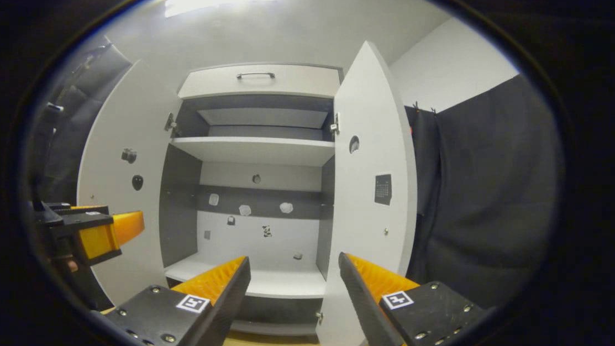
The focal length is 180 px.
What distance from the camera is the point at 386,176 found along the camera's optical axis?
0.205m

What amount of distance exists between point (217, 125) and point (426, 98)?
4.989 feet

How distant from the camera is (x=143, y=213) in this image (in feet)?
0.865

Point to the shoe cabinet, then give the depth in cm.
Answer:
(256, 147), 46.7 cm

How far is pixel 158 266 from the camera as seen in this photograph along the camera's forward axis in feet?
0.912

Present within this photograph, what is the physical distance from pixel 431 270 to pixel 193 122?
1443mm

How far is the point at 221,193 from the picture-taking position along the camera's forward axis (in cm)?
60.9

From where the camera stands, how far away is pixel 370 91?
0.818 feet

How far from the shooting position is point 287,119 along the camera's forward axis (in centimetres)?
62.5

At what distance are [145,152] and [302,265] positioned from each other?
643 mm

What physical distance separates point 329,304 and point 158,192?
21.02 inches

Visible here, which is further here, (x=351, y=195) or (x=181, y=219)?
(x=181, y=219)

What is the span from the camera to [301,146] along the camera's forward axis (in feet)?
1.498

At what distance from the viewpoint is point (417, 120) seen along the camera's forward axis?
998 mm

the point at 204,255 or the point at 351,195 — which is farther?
the point at 204,255

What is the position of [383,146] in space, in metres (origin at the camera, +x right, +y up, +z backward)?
(0.100, 0.041, -0.217)

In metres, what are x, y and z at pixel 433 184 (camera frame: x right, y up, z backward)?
(0.768, -0.061, -0.875)

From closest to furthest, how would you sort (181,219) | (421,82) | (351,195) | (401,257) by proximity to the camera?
(401,257) → (351,195) → (181,219) → (421,82)
